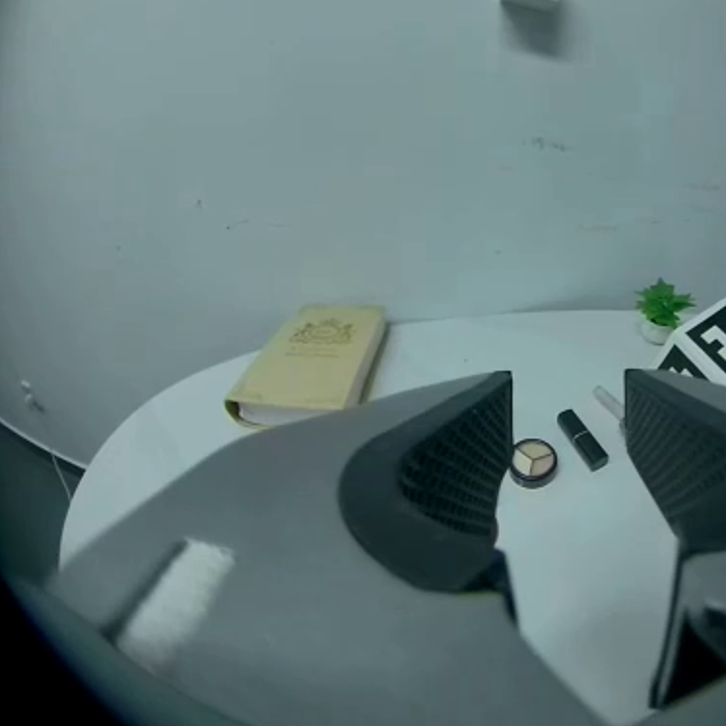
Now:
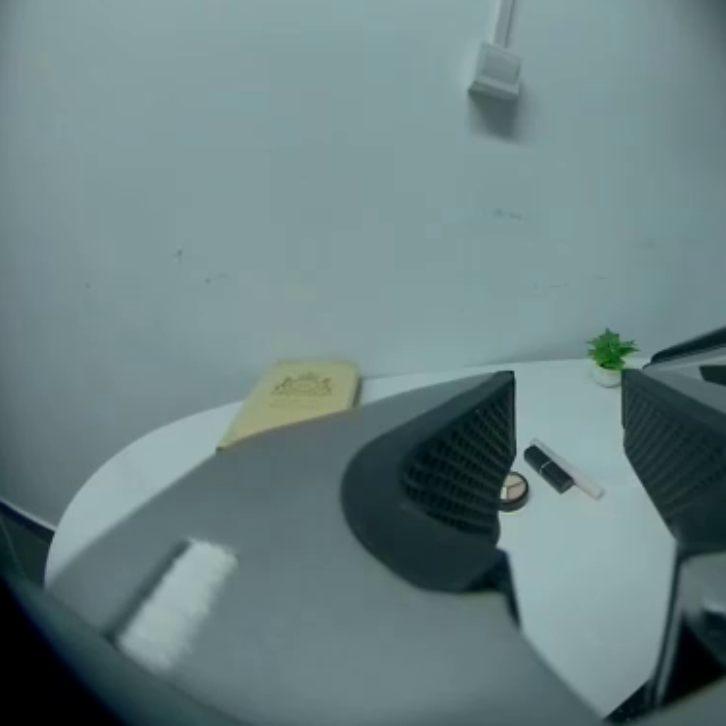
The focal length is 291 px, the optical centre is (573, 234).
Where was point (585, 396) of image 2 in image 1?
[632, 352]
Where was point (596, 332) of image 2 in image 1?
[648, 282]
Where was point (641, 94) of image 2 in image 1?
[704, 12]
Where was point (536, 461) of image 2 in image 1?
[570, 428]
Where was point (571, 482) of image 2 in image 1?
[605, 459]
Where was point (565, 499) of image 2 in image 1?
[597, 477]
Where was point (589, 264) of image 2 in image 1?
[642, 205]
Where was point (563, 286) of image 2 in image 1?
[612, 228]
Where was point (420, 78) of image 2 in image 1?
out of view
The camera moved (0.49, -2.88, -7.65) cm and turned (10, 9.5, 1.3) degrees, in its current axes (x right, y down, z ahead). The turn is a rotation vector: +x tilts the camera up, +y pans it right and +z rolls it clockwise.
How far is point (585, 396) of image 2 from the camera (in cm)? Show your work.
Match in image 1: (632, 352)
Lens distortion: too large to triangulate
Depth by eye ≈ 50.5 cm
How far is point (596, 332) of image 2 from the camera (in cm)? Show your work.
Match in image 1: (648, 282)
Lens distortion: small
Corrected for the turn = (648, 282) rotated by (-10, -9.5, -1.3) degrees = (602, 333)
Shift in x = 602 - 596 = 6 px, too small to triangulate
Depth by eye ≈ 75.3 cm
